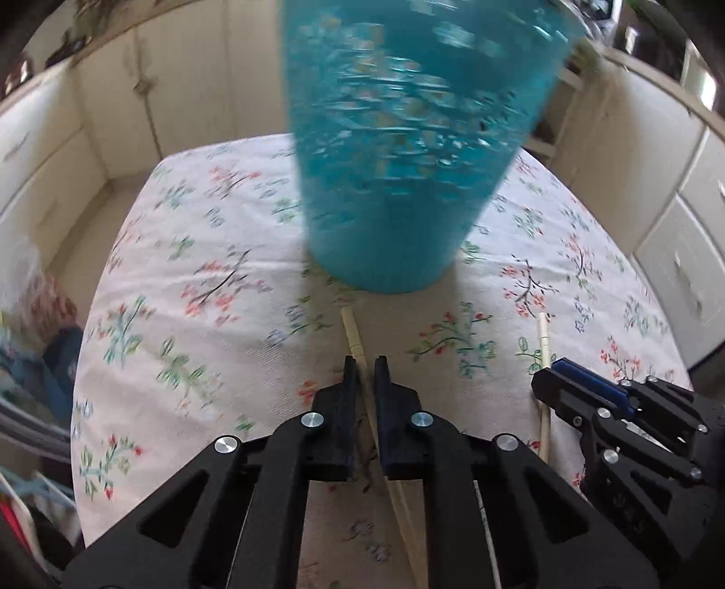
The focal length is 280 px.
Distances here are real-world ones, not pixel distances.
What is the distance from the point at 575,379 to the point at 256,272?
0.619ft

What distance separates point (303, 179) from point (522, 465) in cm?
13.8

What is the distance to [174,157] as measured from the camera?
0.228 metres

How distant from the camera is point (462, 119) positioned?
68mm

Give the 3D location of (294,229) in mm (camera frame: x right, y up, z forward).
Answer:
(-44, 44, 181)

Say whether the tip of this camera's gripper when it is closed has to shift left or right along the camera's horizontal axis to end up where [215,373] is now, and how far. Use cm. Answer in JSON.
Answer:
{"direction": "left", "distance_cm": 7.1}

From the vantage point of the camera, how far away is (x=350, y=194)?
0.344 feet

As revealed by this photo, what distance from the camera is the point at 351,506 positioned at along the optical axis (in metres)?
0.092

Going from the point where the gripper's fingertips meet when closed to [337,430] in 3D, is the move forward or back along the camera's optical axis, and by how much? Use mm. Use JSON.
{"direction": "back", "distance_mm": 53}

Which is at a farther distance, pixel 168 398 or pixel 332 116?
pixel 168 398

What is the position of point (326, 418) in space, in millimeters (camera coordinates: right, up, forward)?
(-11, -39, 82)

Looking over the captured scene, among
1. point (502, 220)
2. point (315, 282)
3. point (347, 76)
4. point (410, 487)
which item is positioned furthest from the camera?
point (502, 220)

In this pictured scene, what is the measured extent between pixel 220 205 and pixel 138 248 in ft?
0.242

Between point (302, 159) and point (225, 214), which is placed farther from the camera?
point (225, 214)

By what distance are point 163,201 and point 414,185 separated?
0.706ft

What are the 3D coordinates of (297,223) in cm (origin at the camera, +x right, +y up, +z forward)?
(-4.3, 4.9, 18.4)

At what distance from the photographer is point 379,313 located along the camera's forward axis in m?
0.150

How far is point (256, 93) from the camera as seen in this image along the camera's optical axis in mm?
714

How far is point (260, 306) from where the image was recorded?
14.4cm

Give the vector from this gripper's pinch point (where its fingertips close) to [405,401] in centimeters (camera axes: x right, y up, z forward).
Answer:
(1.6, -0.2, -3.9)

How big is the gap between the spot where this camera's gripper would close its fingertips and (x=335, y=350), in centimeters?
1.5

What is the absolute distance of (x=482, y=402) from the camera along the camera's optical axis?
12.4 cm

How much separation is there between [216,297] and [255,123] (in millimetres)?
958

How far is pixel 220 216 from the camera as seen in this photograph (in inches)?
7.17

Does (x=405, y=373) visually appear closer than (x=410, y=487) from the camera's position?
No

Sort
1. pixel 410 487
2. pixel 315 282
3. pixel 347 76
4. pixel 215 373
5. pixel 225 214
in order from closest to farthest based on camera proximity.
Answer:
pixel 347 76 < pixel 410 487 < pixel 215 373 < pixel 315 282 < pixel 225 214

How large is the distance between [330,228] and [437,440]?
0.333ft
